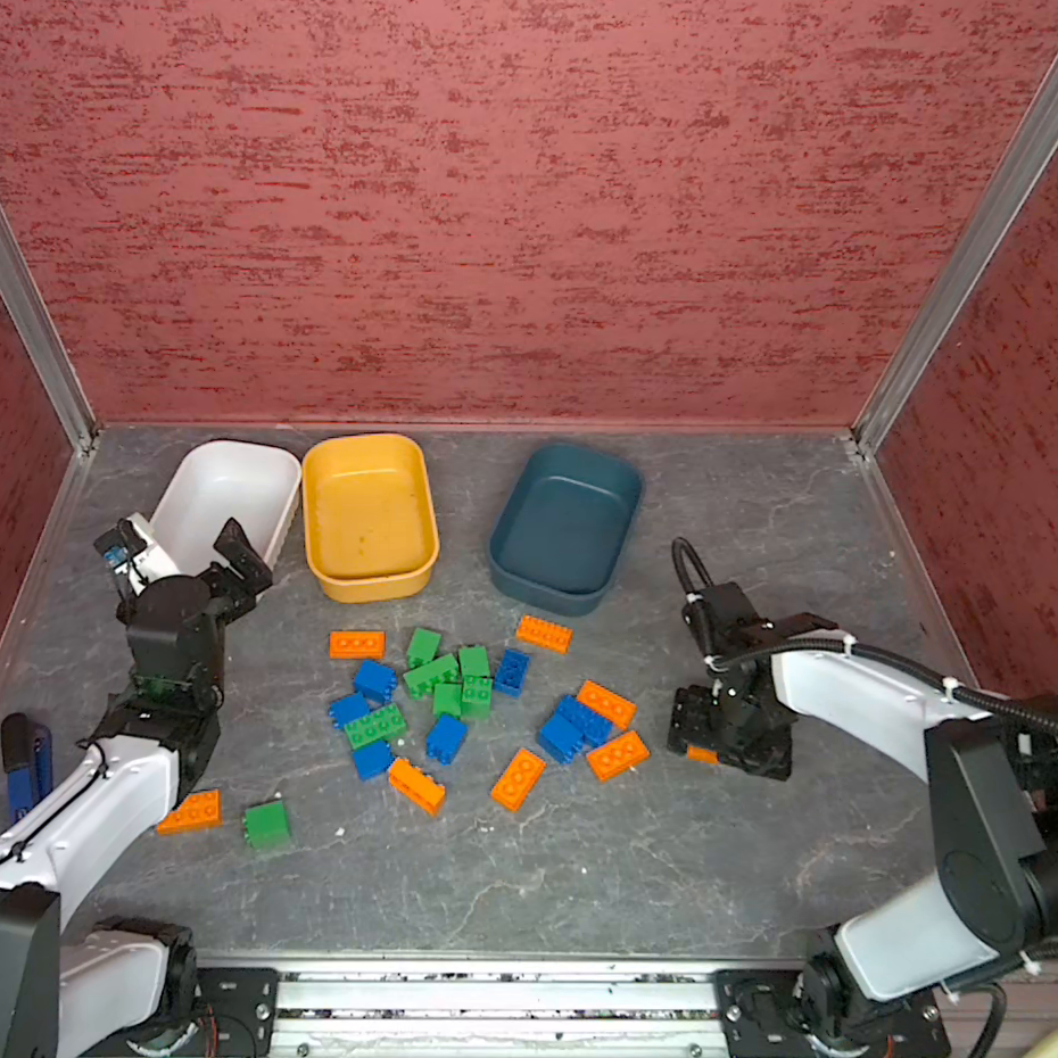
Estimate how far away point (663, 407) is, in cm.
124.4
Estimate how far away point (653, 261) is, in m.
1.047
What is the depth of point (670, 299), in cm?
109.0
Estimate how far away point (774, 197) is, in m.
0.981
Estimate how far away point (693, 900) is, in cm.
82.5
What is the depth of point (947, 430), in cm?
110.5
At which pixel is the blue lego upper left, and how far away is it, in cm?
(373, 679), 95.9 cm
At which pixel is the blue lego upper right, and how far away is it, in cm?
(515, 666), 97.2 cm
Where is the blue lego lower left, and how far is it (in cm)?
(369, 763), 90.9 cm
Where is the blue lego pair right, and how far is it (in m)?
(571, 728), 0.913 m
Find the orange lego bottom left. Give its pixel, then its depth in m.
(413, 783), 0.872 m
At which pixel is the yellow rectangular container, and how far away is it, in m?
(369, 535), 1.106 m
